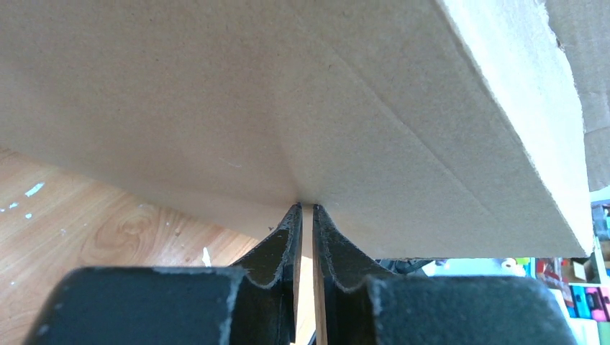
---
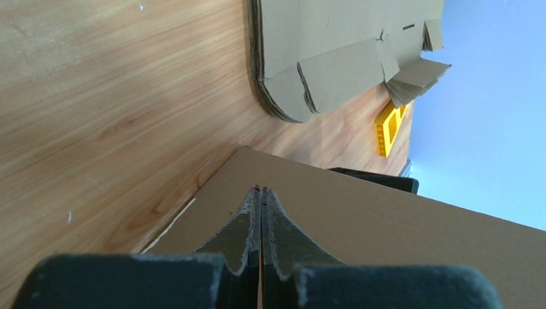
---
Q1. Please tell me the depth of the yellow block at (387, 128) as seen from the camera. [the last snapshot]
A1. 56.4 centimeters

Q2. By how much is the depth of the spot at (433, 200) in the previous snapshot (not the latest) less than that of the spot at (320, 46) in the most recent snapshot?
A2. 21.0 centimeters

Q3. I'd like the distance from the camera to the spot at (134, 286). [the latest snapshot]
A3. 3.1 centimeters

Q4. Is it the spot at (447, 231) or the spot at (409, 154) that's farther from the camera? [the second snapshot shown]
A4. the spot at (409, 154)

